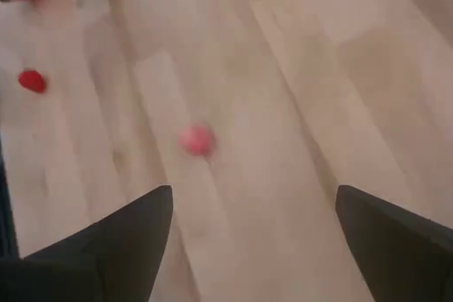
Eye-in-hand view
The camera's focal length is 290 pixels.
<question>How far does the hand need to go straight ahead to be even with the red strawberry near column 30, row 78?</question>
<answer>0.227 metres in the pointing direction.</answer>
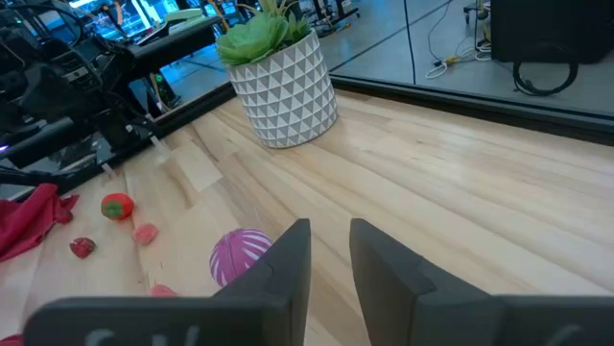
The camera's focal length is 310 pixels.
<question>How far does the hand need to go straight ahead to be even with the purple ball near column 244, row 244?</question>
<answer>0.124 metres in the pointing direction.</answer>
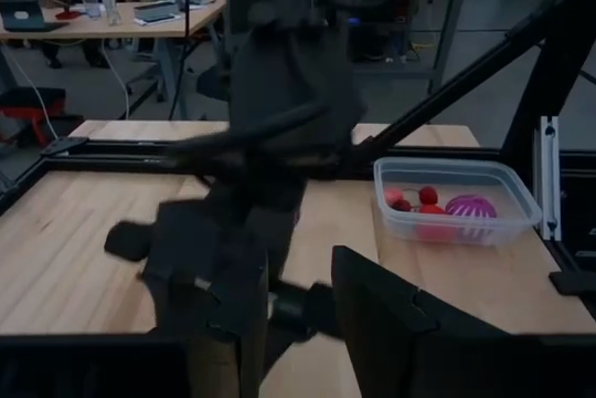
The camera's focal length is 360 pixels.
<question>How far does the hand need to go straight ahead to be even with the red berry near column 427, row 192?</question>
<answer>0.347 metres in the pointing direction.</answer>
